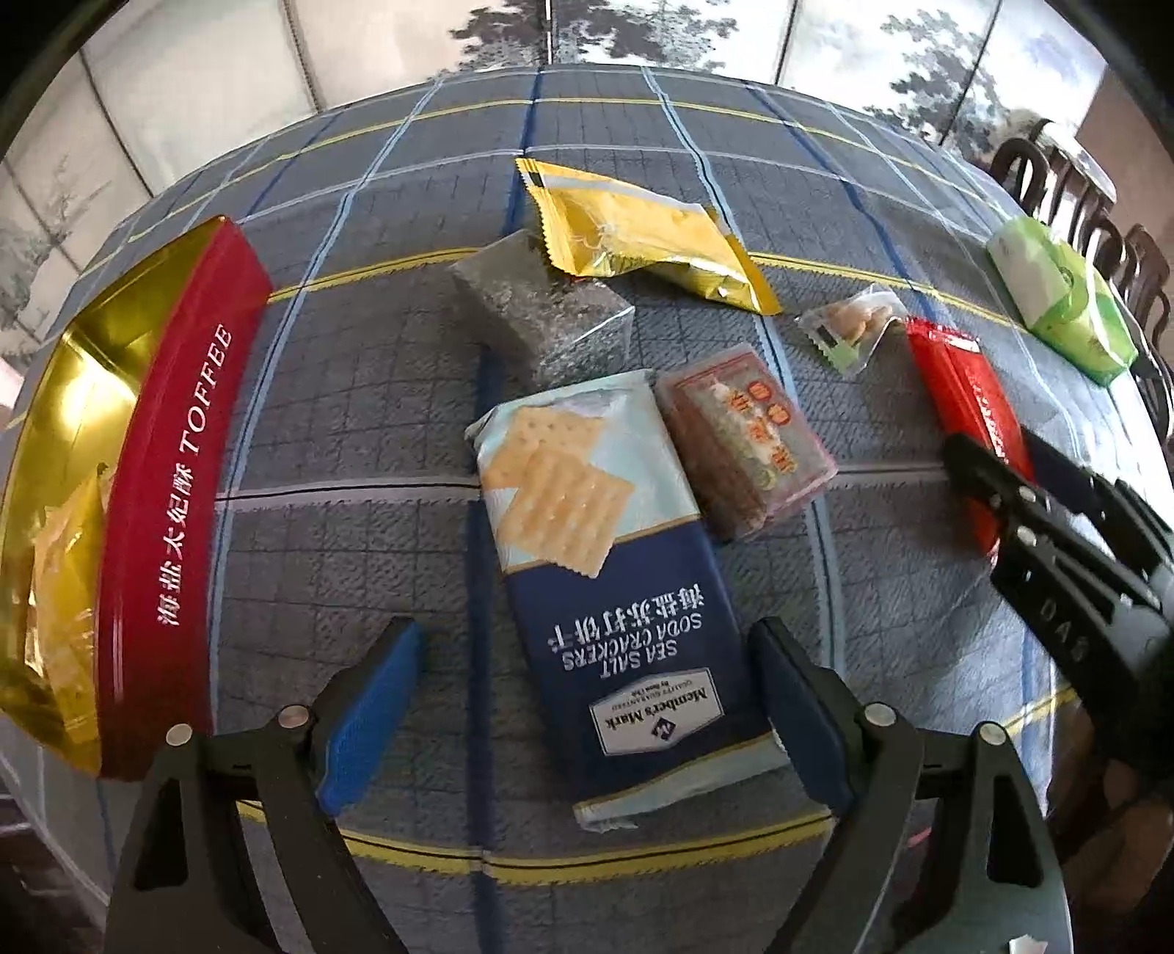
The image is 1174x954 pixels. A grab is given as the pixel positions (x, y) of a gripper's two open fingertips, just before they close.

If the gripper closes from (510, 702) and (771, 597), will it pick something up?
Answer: Yes

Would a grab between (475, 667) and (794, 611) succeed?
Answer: Yes

